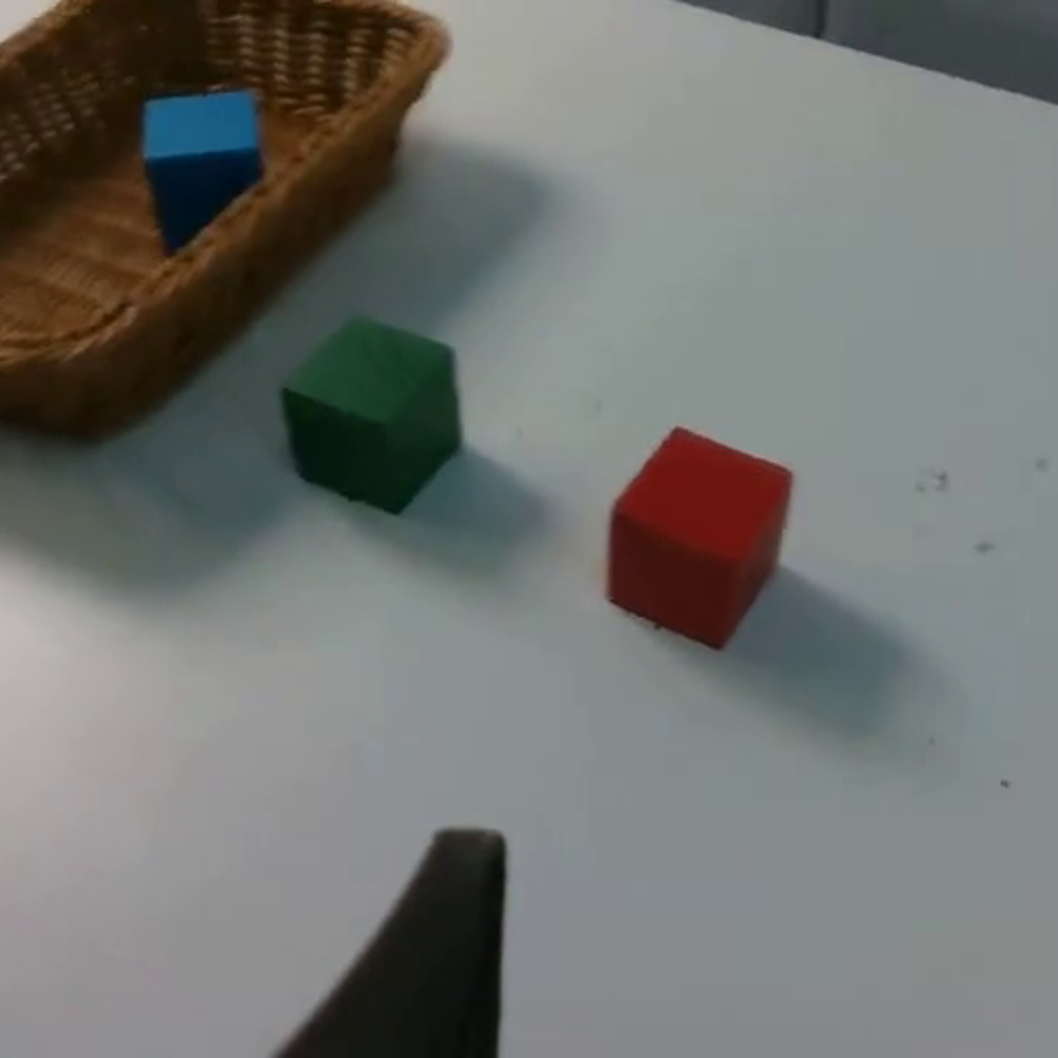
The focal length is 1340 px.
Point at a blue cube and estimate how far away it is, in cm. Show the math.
Pixel: (199, 137)
Edges: (148, 177), (264, 163)
Apparent span = sqrt((264 - 148)**2 + (177 - 163)**2) = 117 px
Real span ~ 5.1 cm
Distance from the camera = focal length * real span / apparent span = 1340 * 5.1 / 117 = 58.4 cm
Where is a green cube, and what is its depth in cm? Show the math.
Pixel: (371, 402)
Edges: (345, 495), (401, 329)
Apparent span = sqrt((401 - 345)**2 + (495 - 329)**2) = 175 px
Real span ~ 6.9 cm
Distance from the camera = focal length * real span / apparent span = 1340 * 6.9 / 175 = 52.8 cm
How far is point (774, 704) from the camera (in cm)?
47.6
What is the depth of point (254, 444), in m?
0.57
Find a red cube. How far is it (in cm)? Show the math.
Pixel: (699, 519)
Edges: (659, 625), (729, 449)
Apparent span = sqrt((729 - 659)**2 + (625 - 449)**2) = 189 px
Real span ~ 6.9 cm
Distance from the camera = focal length * real span / apparent span = 1340 * 6.9 / 189 = 48.9 cm
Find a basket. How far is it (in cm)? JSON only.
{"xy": [23, 298], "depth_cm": 61.8}
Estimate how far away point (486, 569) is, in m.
0.52
